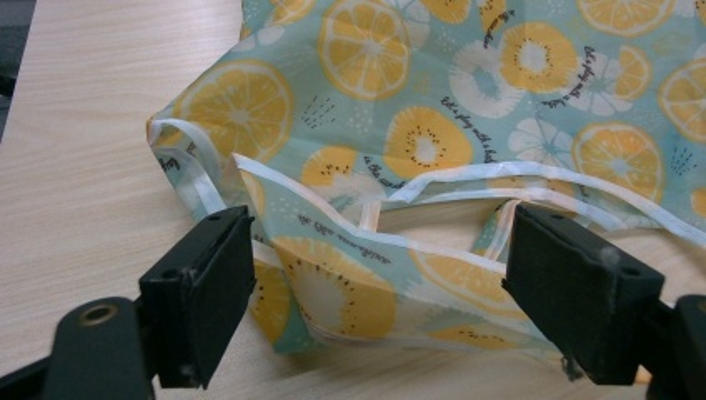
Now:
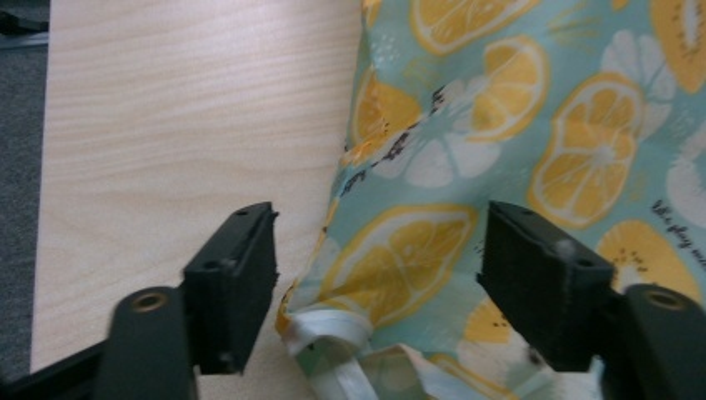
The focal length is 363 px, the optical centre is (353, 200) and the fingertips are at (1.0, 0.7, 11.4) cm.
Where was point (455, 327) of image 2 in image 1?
[294, 176]
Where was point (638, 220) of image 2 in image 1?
[429, 108]
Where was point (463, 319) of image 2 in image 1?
[299, 169]
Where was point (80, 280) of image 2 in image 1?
[29, 155]
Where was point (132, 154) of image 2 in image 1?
[80, 90]
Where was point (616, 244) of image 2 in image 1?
[412, 121]
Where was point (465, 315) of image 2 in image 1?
[300, 167]
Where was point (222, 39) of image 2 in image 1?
[158, 29]
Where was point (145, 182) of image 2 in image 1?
[88, 105]
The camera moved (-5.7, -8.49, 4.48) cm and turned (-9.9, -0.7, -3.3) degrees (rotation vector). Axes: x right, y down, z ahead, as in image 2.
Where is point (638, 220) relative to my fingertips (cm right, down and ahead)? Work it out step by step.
Same point in image 1: (429, 108)
Lens distortion: small
With the camera's turn undone = (429, 108) rotated by (9.9, 0.7, 3.3) degrees = (446, 42)
Disparity in x = 446 - 638 = -192 px
Pixels from centre = 446 - 353 = 93 px
Depth = (focal length * move right - pixels from centre * move ahead) / disparity = (363 * (-5.7) - 93 * 4.48) / (-192) = (-2069.1 - 416.64) / (-192) = -2485.74 / (-192) = 12.9 cm
Right of the camera ~ 10.3 cm
Down from the camera ~ 0.7 cm
Offset = (right, down, depth) - fingertips = (10.3, 0.7, 12.9) - (1.0, 0.7, 11.4) = (9.3, 0.0, 1.5) cm
Would the fingertips close on that exact spot? no
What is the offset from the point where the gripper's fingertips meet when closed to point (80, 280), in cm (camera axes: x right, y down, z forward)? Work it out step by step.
Same point in image 1: (29, 155)
Lens distortion: small
With the camera's turn undone = (29, 155) rotated by (9.9, 0.7, 3.3) degrees = (29, 71)
Disparity in y = 71 - 280 = -209 px
Pixels from centre = 71 - 200 = -129 px
Depth = (focal length * move down - pixels from centre * move ahead) / disparity = (363 * (-8.49) - (-129) * 4.48) / (-209) = (-3081.87 - (-577.92)) / (-209) = -2503.95 / (-209) = 12.0 cm
Right of the camera = (x - centre x) * depth / focal length = (80 - 353) * 12.0 / 363 = -9.0 cm
Down from the camera = (y - centre y) * depth / focal length = (280 - 200) * 12.0 / 363 = 2.6 cm
Offset = (right, down, depth) - fingertips = (-9.0, 2.6, 12.0) - (1.0, 0.7, 11.4) = (-10.0, 1.9, 0.6) cm
Would the fingertips close on that exact spot? no
